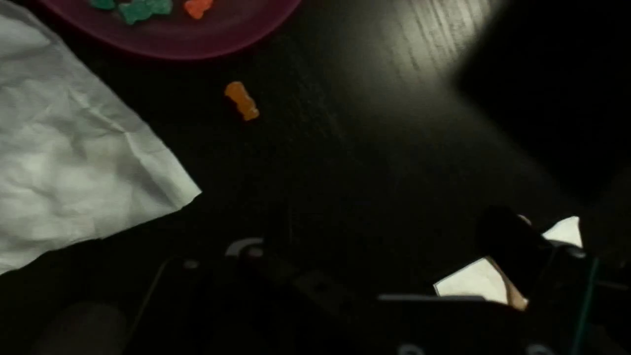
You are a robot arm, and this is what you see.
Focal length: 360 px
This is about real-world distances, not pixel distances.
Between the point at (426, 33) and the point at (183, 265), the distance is 24 cm.
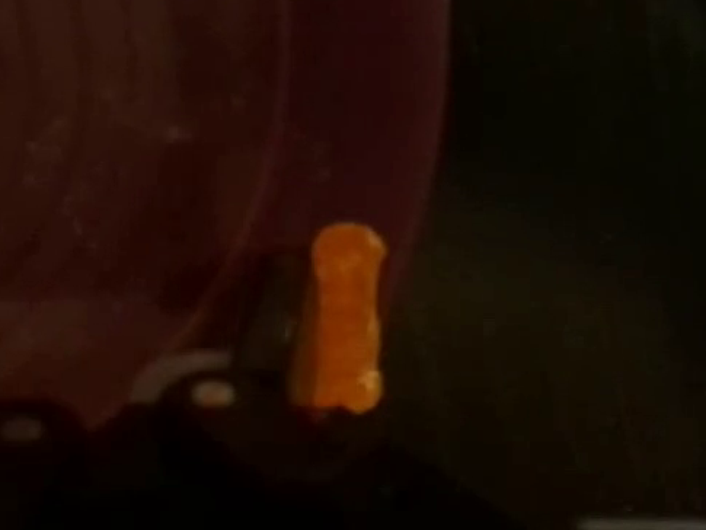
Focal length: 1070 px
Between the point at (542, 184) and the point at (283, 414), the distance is 10 cm.
